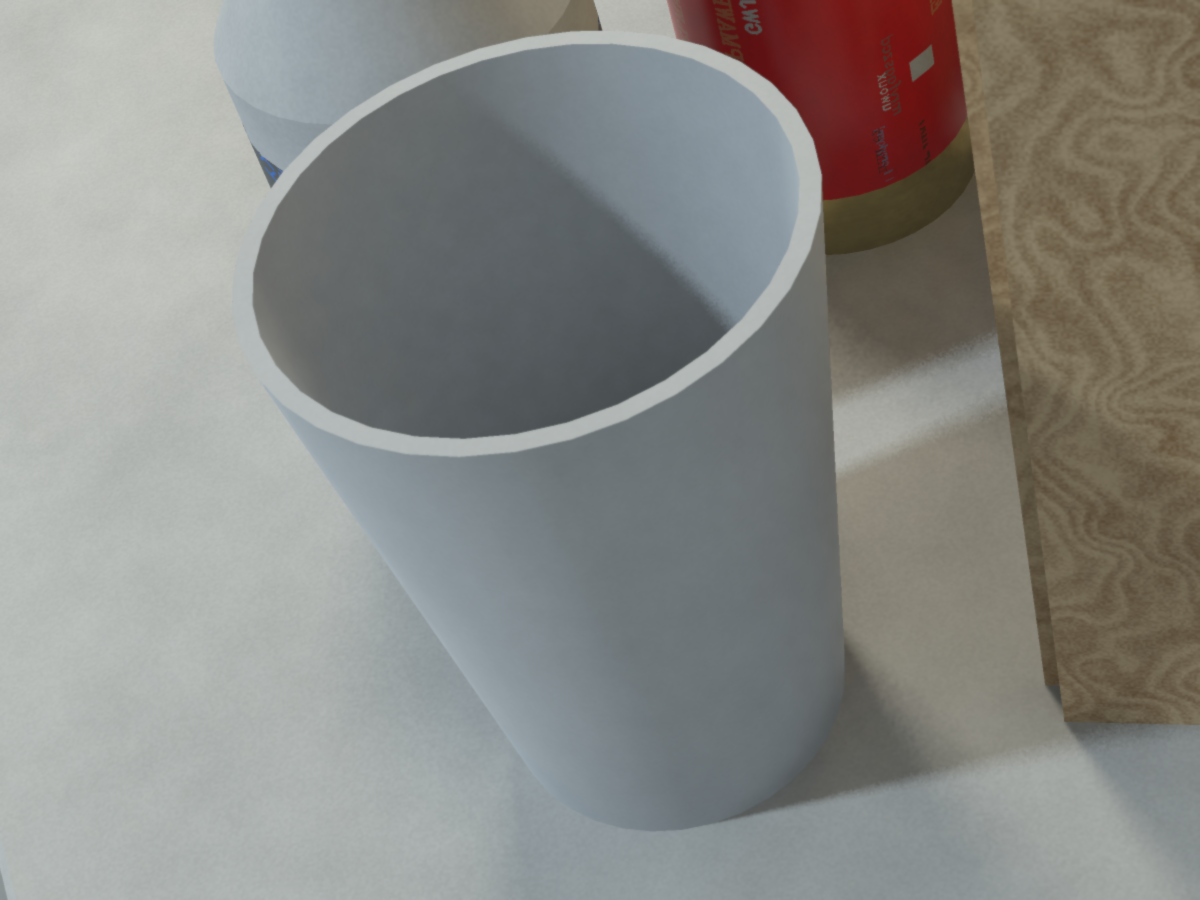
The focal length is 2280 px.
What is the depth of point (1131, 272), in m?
0.294
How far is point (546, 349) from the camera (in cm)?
37.8
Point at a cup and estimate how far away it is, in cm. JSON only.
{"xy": [561, 304], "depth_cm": 37.3}
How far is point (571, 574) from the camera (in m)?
0.311
